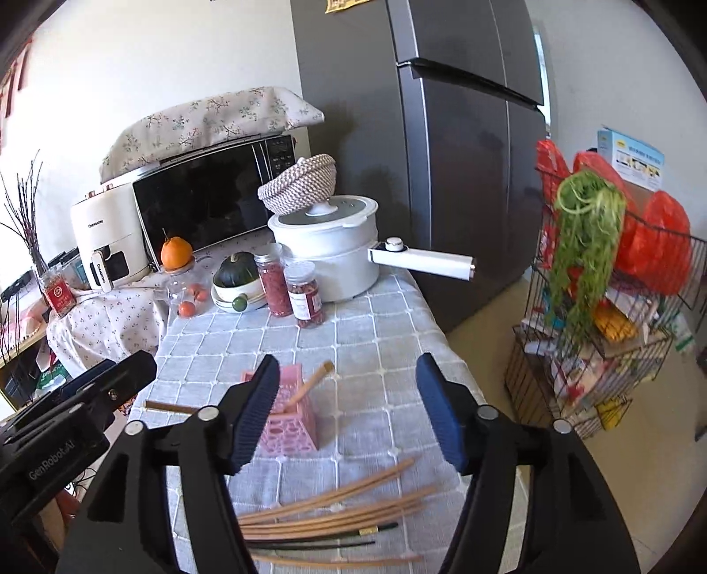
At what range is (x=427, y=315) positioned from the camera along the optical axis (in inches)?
20.08

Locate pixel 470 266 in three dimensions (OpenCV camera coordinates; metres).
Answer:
(0.221, -0.045, 0.455)

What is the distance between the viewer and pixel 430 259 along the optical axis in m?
0.492

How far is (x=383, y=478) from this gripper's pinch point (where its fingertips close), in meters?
0.233

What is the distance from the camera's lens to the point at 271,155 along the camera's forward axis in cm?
64.7

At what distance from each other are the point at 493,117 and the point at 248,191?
2.426 ft

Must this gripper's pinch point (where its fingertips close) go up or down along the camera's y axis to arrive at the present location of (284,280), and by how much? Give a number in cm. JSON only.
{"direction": "up", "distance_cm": 5.8}

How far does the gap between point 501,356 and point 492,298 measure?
0.328m

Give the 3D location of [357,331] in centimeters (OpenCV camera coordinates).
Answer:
(1.7, 7.4, 50.5)

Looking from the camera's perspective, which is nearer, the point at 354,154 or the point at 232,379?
the point at 232,379

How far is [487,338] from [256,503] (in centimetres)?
84.9

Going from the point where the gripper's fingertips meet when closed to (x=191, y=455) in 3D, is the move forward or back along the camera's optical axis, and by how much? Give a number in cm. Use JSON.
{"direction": "back", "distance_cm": 7.0}

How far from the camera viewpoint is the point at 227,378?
0.432 m

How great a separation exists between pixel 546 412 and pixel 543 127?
1.121 m

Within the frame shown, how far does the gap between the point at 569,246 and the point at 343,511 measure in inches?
16.68

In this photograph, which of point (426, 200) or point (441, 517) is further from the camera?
point (426, 200)

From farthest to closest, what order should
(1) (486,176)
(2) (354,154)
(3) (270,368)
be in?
(2) (354,154)
(1) (486,176)
(3) (270,368)

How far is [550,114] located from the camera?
5.349 ft

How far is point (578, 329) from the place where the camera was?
27.8 centimetres

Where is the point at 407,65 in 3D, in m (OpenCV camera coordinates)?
(0.131, -0.507, 0.441)

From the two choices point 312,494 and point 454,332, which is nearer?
point 312,494

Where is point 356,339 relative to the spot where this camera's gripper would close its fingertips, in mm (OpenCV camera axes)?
(14, 49, 358)

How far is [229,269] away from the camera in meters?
0.581

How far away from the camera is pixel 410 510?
0.732 ft

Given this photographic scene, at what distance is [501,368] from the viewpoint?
732 millimetres

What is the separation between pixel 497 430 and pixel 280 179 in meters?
0.523

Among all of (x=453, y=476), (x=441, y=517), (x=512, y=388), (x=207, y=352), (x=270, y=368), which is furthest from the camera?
(x=512, y=388)
